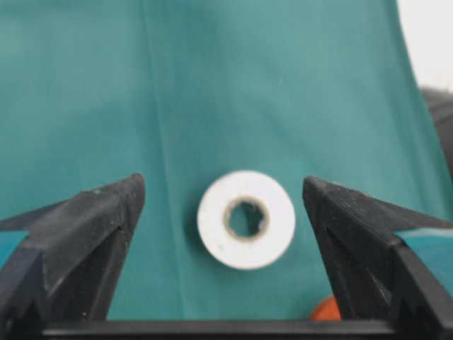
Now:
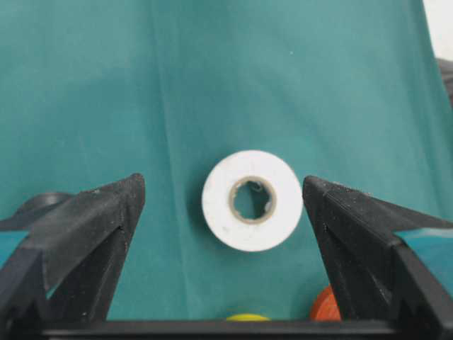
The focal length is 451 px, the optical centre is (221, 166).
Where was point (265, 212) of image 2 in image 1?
[259, 230]
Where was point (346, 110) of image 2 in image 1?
[334, 133]
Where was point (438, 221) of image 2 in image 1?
on the gripper
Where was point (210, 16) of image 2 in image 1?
[204, 48]
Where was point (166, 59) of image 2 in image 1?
[163, 87]
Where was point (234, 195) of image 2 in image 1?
[229, 214]
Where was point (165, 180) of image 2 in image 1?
[162, 201]
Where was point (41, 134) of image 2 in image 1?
[44, 159]
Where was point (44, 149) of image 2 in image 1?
[47, 173]
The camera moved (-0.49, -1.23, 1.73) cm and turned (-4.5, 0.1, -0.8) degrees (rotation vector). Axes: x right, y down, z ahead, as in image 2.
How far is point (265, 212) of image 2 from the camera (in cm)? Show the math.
Same point in image 1: (259, 230)
Lens distortion: small
Without the rotation = (259, 230) rotated by (4.5, -0.1, 0.8) degrees = (257, 195)
Shift in y = 195 - 212 = -17 px
Pixels from centre = 195 - 166 = 29 px
Depth = (focal length · move down - pixels from centre · move ahead) / shift = (451 · (-1.23) - 29 · 1.73) / (-17) = (-554.73 - 50.17) / (-17) = -604.9 / (-17) = 35.6 cm
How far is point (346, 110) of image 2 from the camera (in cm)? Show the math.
Same point in image 1: (334, 133)
Lens distortion: small
Without the rotation = (334, 133) rotated by (4.5, -0.1, 0.8) degrees = (335, 99)
Shift in x = 335 - 346 = -11 px
Pixels from centre = 335 - 221 = 114 px
Depth = (focal length · move right - pixels from centre · move ahead) / shift = (451 · (-0.49) - 114 · 1.73) / (-11) = (-220.99 - 197.22) / (-11) = -418.21 / (-11) = 38.0 cm
